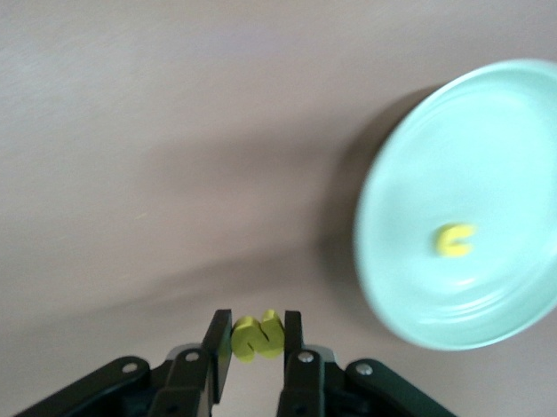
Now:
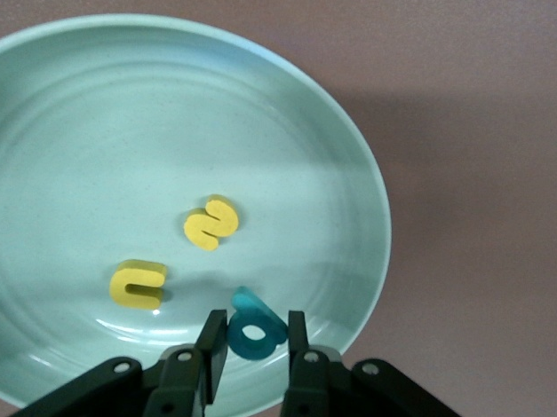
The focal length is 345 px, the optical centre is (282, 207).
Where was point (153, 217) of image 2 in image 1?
[461, 190]
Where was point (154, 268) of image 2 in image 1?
[464, 224]
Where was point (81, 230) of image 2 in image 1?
[422, 208]
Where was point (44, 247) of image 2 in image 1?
[402, 225]
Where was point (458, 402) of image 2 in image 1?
out of view
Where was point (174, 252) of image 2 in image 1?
[472, 212]
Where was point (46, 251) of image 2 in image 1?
[403, 227]
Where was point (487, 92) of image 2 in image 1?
out of view
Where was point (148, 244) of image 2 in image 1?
[458, 209]
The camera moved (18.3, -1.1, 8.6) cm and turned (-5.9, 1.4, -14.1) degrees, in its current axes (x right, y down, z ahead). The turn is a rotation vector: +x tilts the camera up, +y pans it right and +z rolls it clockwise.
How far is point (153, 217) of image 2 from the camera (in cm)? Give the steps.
Same point in image 1: (461, 190)
Lens distortion: small
With the camera's turn undone = (461, 190) rotated by (5.9, -1.4, 14.1) degrees = (454, 198)
Disparity in x = 454 - 153 = 301 px
Pixels from centre = 454 - 282 = 172 px
Depth = (focal length * move right - pixels from centre * move ahead) / disparity = (345 * 18.3 - 172 * 8.6) / 301 = (6313.5 - 1479.2) / 301 = 4834.3 / 301 = 16.1 cm
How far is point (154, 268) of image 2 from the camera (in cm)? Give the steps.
Same point in image 1: (464, 224)
Lens distortion: small
With the camera's turn undone = (464, 224) rotated by (5.9, -1.4, 14.1) degrees = (447, 231)
Disparity in x = 447 - 154 = 293 px
Pixels from centre = 447 - 282 = 165 px
Depth = (focal length * move right - pixels from centre * move ahead) / disparity = (345 * 18.3 - 165 * 8.6) / 293 = (6313.5 - 1419) / 293 = 4894.5 / 293 = 16.7 cm
